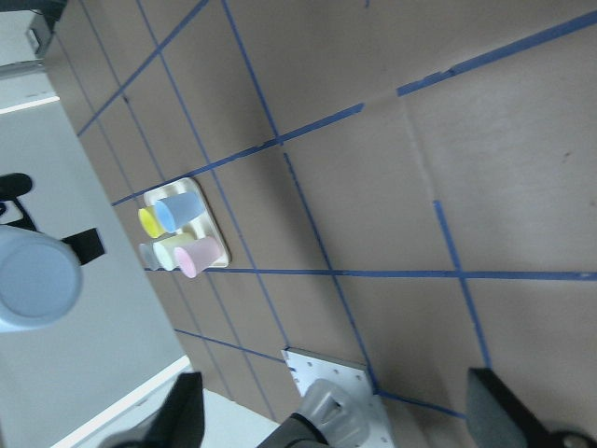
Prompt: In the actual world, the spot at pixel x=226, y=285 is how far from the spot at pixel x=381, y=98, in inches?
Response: Somewhere around 26.2 inches.

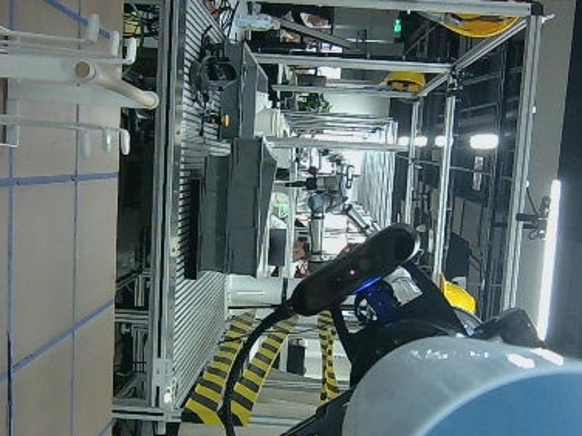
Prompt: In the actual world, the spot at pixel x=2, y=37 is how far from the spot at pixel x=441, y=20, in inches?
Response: Somewhere around 52.1 inches.

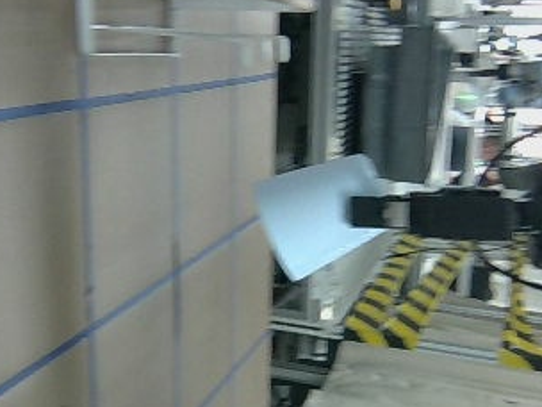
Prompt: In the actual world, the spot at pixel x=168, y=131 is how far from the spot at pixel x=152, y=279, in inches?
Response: Somewhere around 8.5 inches.

